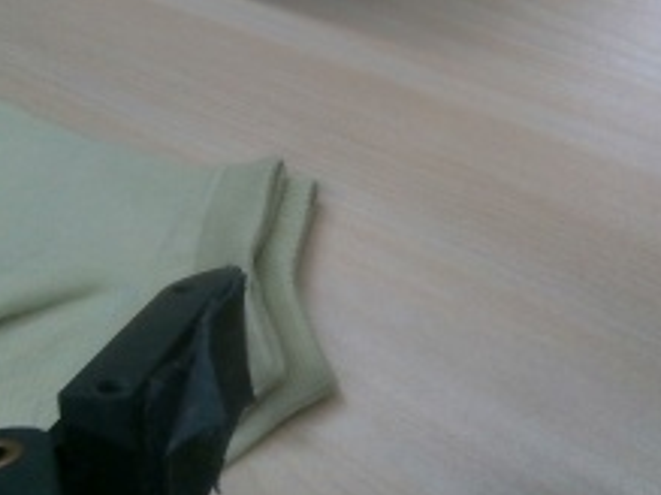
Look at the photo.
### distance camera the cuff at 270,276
174 millimetres

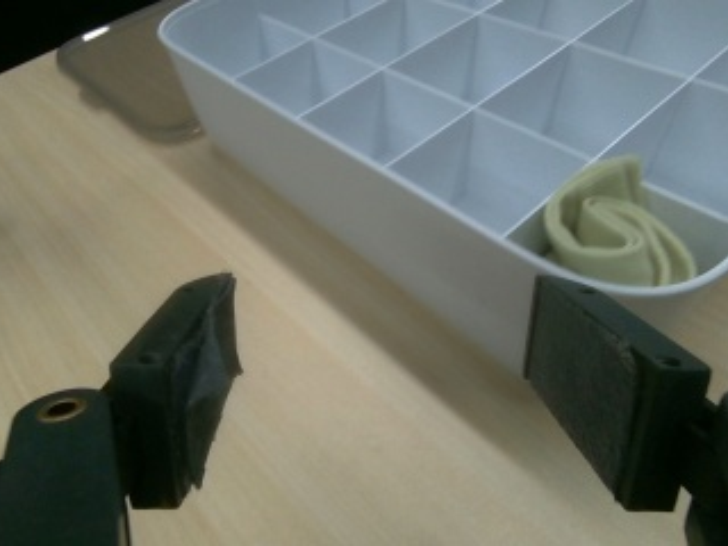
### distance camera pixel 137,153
337 millimetres

